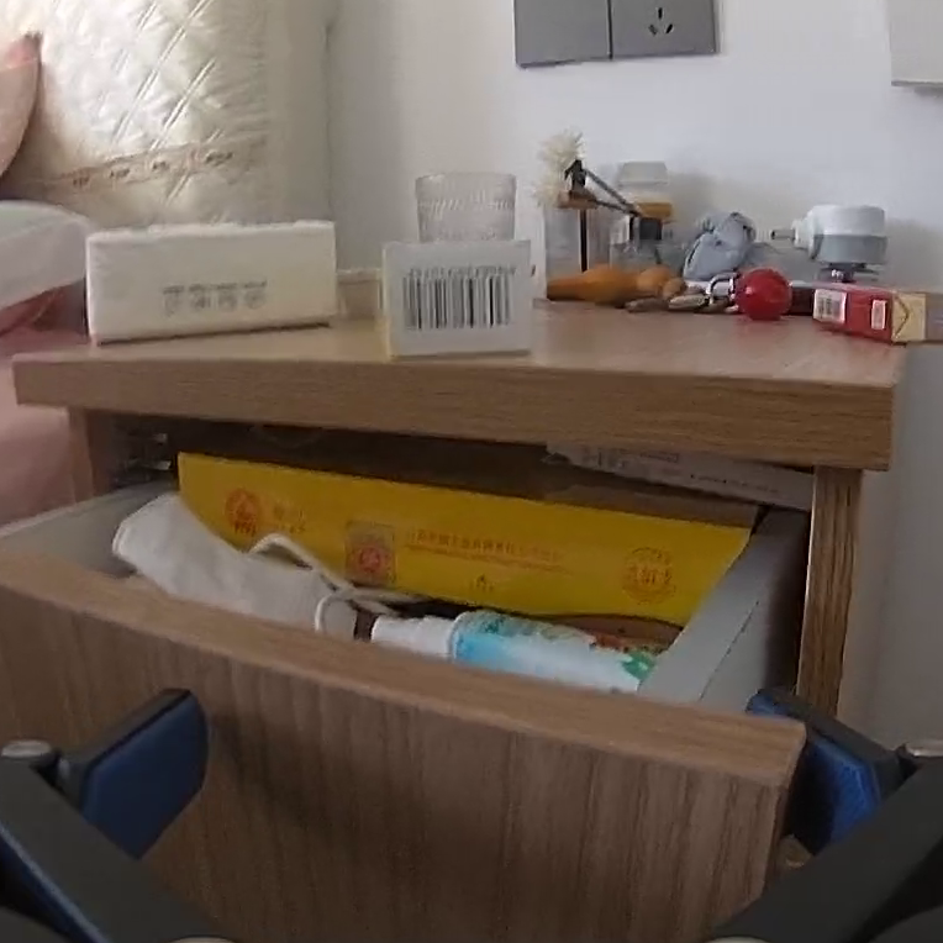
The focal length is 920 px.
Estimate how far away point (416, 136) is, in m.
0.80
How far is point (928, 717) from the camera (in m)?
0.70
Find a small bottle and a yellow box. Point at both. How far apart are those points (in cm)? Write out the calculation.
Small bottle: at (480, 638), depth: about 34.7 cm
Yellow box: at (515, 554), depth: about 38.2 cm
Offset in the image plane: about 3.3 cm
Depth offset = 38.2 - 34.7 = 3.5 cm
Distance = sqrt(offset in the image plane^2 + depth offset^2) = sqrt(3.3^2 + 3.5^2) = 4.8 cm
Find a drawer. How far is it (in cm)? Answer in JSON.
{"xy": [384, 799], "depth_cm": 12.5}
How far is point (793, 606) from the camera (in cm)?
31.3
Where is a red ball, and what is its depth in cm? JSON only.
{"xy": [762, 293], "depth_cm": 48.0}
